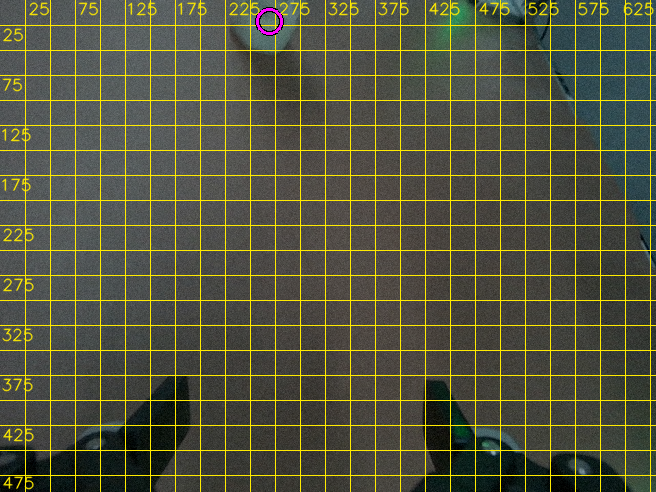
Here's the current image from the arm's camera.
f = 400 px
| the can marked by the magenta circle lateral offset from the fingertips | left by 0.057 metres |
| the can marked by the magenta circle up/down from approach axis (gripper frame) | up by 0.284 metres |
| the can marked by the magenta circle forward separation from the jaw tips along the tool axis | 0.283 metres |
